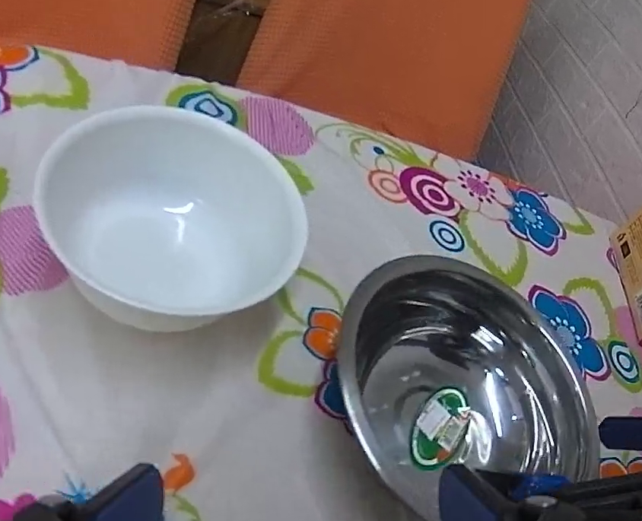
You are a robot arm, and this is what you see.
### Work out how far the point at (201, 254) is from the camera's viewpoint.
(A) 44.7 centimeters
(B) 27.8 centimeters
(B)

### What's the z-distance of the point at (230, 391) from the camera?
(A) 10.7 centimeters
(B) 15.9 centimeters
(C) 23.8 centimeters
(C)

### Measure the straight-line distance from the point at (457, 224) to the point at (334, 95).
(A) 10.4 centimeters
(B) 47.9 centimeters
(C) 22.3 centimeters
(B)

